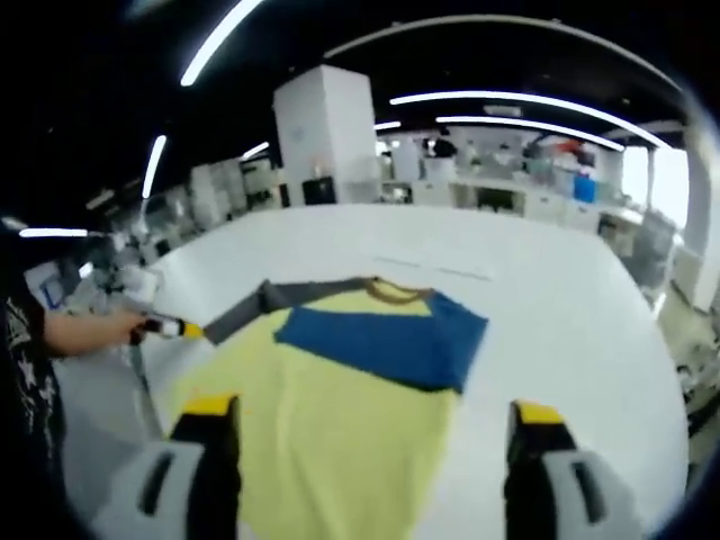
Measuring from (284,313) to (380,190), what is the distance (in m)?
3.10

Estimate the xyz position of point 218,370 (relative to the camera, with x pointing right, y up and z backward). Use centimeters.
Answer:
(-23.1, -12.3, -29.5)

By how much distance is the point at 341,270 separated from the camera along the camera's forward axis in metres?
0.55

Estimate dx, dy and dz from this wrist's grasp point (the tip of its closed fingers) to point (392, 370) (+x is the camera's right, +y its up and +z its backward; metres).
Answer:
(0.016, -0.041, -0.145)

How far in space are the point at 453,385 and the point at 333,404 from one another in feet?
0.45

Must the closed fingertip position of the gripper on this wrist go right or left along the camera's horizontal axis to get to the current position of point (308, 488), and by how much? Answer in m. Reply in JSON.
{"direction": "left", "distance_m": 0.067}

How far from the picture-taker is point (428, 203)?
2.26 metres

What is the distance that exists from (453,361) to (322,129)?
2.94 meters

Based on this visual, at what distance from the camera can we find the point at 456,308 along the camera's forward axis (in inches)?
14.24

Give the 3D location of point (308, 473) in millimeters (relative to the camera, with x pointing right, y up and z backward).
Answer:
(-57, -173, -170)

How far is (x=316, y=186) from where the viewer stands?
2.52 metres

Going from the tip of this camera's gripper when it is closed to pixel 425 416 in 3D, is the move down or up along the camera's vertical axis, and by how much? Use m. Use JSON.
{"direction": "down", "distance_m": 0.074}

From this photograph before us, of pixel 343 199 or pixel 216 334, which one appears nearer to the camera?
pixel 216 334

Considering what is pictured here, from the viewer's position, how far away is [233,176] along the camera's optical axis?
15.849 ft

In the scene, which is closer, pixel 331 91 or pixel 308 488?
pixel 308 488

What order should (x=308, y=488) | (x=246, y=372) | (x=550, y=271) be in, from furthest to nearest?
(x=550, y=271) → (x=246, y=372) → (x=308, y=488)

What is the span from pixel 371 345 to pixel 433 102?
624.7cm

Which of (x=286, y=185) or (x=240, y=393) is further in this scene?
(x=286, y=185)

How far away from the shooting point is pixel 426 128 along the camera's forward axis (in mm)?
4992

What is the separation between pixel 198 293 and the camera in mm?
551

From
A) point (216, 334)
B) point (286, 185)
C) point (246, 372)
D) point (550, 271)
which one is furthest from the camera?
point (286, 185)

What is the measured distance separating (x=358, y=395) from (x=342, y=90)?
3335mm

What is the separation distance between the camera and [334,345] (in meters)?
0.32

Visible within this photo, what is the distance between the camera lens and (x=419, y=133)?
16.786 ft

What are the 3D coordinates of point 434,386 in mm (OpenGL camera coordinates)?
(73, -107, -242)

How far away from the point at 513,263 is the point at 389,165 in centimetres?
236.6

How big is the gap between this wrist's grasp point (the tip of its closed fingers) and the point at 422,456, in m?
0.12
